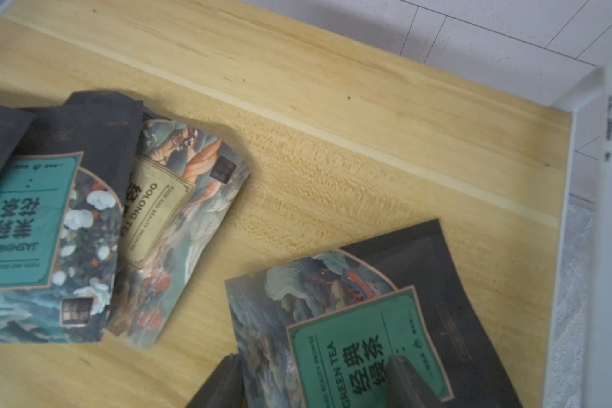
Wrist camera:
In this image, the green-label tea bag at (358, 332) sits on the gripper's right.
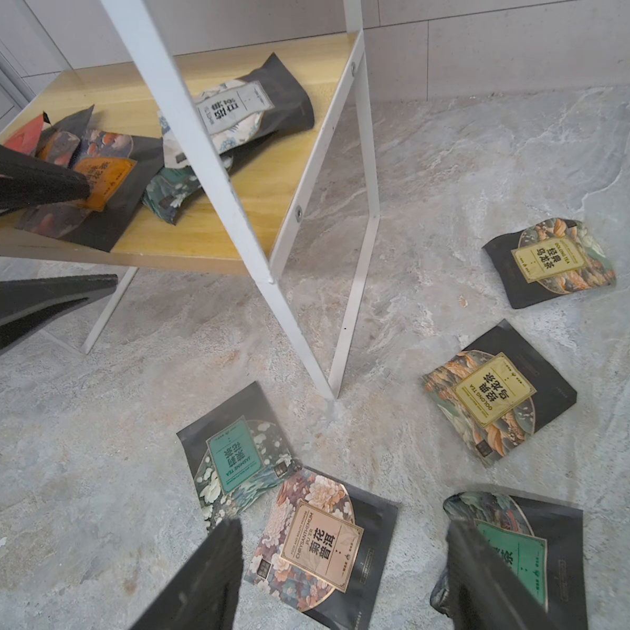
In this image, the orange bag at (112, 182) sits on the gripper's left.
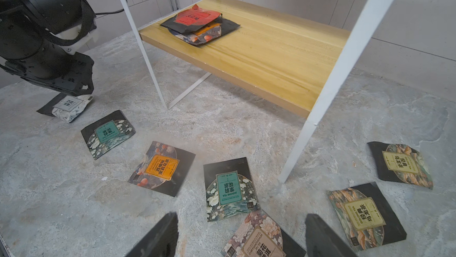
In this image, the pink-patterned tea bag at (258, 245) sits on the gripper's right.
